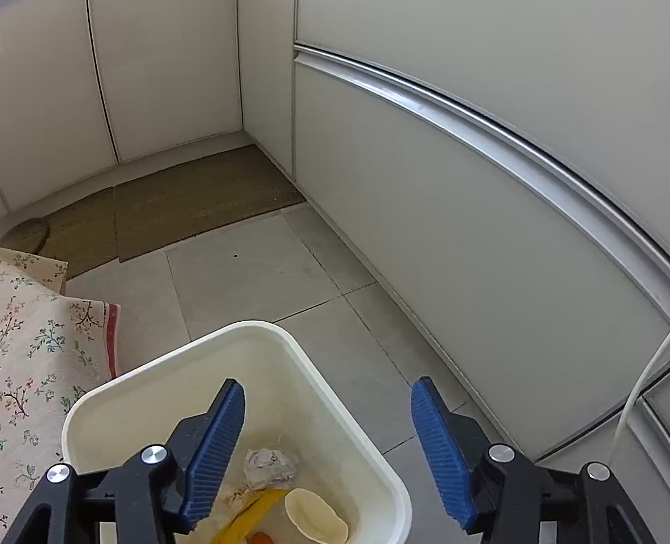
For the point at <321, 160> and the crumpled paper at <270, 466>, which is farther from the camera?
The point at <321, 160>.

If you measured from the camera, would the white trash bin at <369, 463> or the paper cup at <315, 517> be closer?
The white trash bin.

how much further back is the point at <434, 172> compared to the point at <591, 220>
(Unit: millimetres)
About 158 mm.

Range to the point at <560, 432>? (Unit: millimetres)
About 307 mm.

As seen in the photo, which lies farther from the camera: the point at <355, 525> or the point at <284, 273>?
The point at <284, 273>.

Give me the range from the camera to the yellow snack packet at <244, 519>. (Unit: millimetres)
About 325 mm.

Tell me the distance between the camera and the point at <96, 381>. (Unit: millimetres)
About 297 mm.

